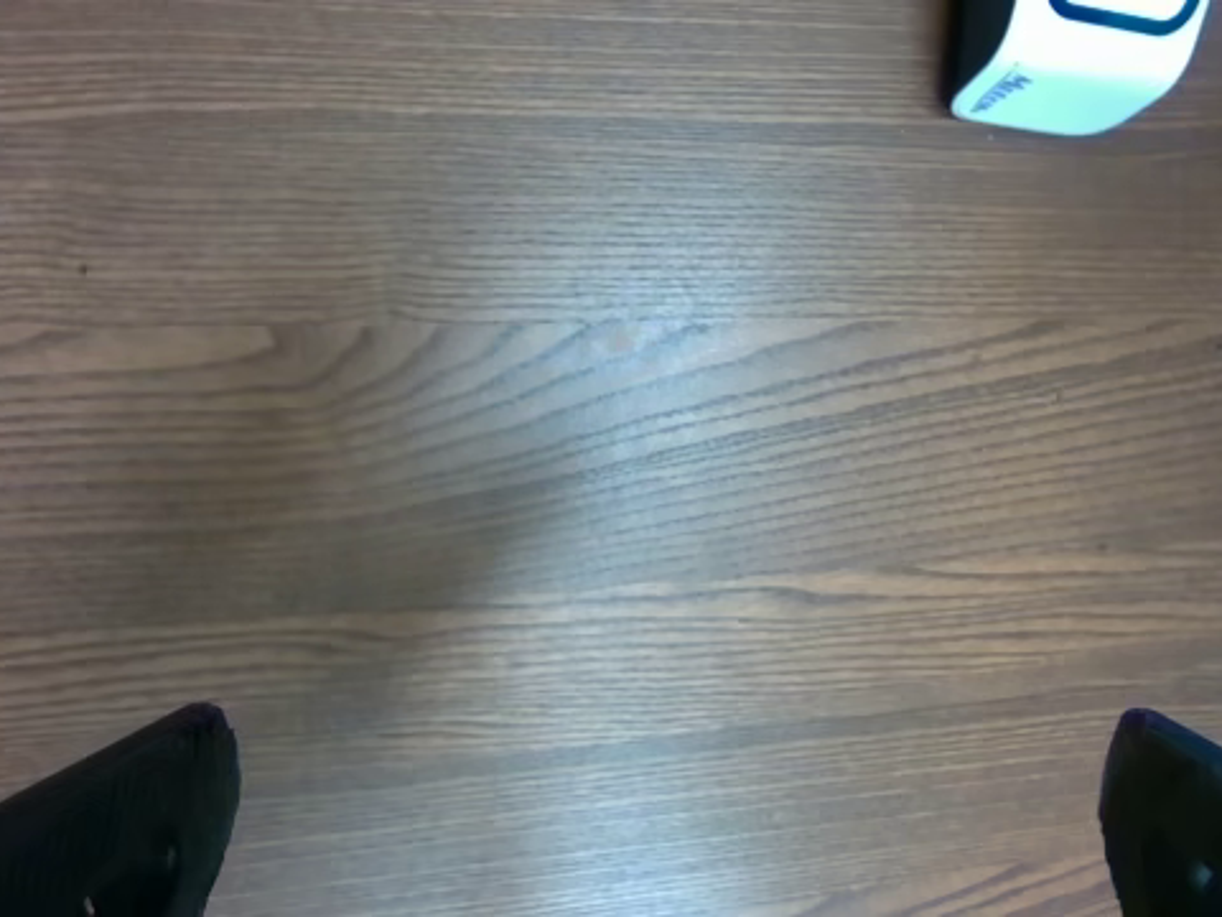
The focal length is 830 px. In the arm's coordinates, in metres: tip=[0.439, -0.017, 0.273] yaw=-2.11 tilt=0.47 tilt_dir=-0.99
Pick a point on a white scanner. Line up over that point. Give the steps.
White scanner: pixel (1067, 62)
Going straight down, the gripper lands at: (522, 511)
Offset right in the picture ≈ 0.222 m
Offset up in the picture ≈ 0.194 m
Picture right, in the arm's axes = (cos(yaw), sin(yaw)) = (cos(-2.11), sin(-2.11)) = (-0.513, -0.858)
Picture up, in the arm's axes = (-sin(yaw), cos(yaw)) = (0.858, -0.513)
Move = offset right × picture right + offset up × picture up = 0.222 × (-0.513, -0.858) + 0.194 × (0.858, -0.513) = (0.053, -0.290) m
Goal = tip + move = (0.439, -0.017) + (0.053, -0.290) = (0.492, -0.307) m
Length of the move = √(0.053² + (-0.290)²) = 0.295 m
Lined up before the move (within 0.02 m)? 0.295 ≥ 0.02, so no
